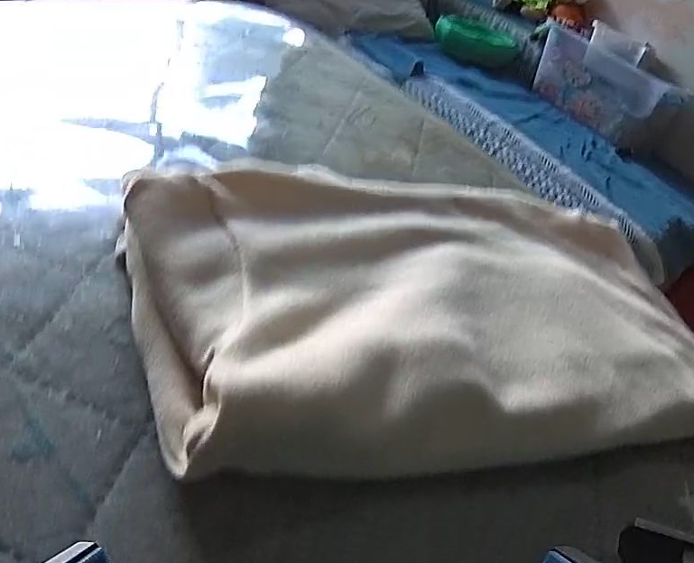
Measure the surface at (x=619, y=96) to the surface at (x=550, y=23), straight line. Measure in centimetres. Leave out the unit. 33
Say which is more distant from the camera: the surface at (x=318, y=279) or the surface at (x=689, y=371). surface at (x=689, y=371)
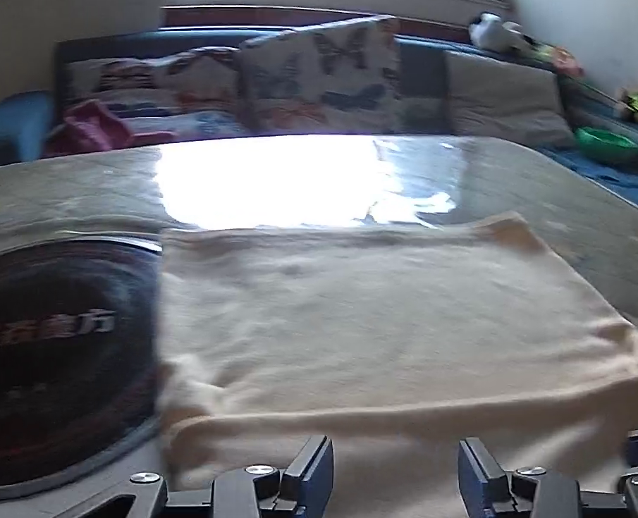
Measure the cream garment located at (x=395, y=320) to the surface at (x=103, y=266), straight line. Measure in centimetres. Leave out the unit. 20
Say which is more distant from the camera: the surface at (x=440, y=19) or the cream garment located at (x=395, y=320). surface at (x=440, y=19)
